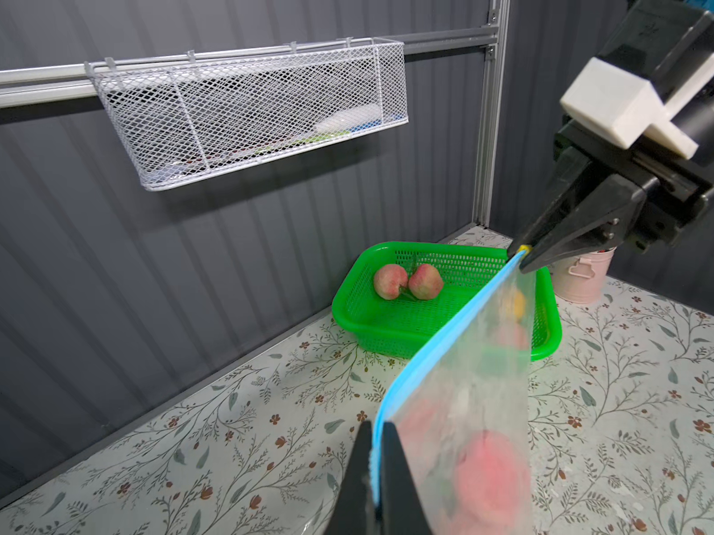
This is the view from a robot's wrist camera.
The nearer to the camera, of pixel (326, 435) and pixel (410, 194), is pixel (326, 435).
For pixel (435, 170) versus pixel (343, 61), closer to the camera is pixel (343, 61).
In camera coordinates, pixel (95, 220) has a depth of 16.9 inches.
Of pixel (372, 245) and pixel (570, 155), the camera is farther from pixel (372, 245).
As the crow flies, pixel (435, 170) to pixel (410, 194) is 3.8 inches.
